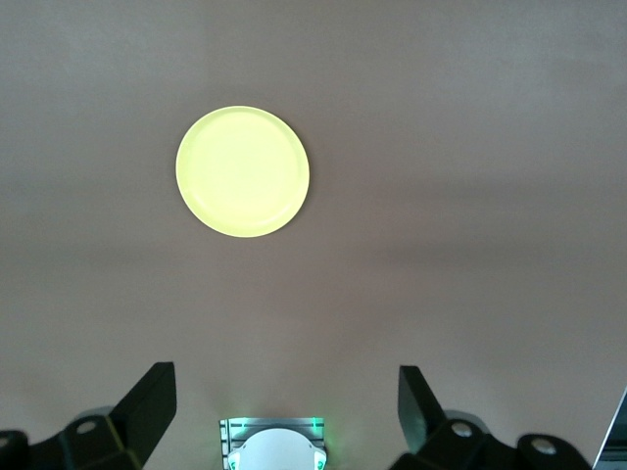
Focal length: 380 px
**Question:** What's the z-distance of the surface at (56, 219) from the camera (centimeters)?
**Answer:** 55.6 cm from the camera.

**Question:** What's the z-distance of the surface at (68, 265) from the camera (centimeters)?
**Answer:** 58.2 cm from the camera.

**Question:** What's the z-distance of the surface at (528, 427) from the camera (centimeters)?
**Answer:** 73.1 cm from the camera.

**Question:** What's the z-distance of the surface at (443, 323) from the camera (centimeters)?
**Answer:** 64.4 cm from the camera.

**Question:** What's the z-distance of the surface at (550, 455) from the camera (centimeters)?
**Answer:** 9.2 cm from the camera.

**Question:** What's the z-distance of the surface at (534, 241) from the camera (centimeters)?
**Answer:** 59.9 cm from the camera.

